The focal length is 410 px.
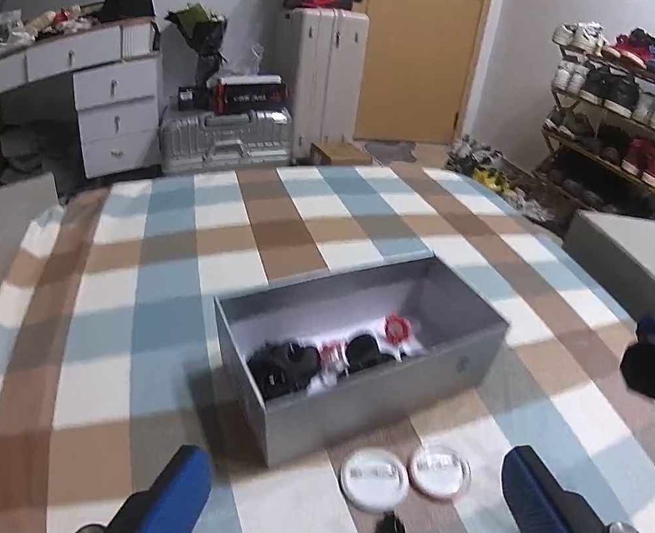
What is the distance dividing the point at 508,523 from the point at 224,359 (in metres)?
0.219

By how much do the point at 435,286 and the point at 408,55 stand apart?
7.111 feet

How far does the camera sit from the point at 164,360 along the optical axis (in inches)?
11.32

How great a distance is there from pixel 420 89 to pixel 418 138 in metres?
0.323

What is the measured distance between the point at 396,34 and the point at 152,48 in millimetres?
1291

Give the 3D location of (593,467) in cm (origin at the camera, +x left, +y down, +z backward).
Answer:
(-20.0, 14.2, -22.8)

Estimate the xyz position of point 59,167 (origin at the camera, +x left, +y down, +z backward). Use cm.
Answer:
(118.1, -49.7, -148.4)

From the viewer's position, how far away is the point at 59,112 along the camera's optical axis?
153.1 cm

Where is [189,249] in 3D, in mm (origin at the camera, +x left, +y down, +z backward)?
(147, -21, -419)

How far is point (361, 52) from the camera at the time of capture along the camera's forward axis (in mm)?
1520

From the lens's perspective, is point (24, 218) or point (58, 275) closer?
point (58, 275)

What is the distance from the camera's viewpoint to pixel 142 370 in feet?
0.911

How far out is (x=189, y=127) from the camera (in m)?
1.305

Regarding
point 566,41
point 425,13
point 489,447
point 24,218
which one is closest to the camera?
point 489,447

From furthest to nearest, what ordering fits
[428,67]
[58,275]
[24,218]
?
1. [428,67]
2. [24,218]
3. [58,275]

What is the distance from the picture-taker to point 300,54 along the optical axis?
4.753 feet

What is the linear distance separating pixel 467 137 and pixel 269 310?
229.1cm

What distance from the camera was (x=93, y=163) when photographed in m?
1.455

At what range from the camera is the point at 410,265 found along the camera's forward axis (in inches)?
12.76

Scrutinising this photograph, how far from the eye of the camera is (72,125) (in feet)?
5.027

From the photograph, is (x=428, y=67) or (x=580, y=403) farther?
(x=428, y=67)

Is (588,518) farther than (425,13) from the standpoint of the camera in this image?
No

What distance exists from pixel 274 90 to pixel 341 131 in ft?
1.425
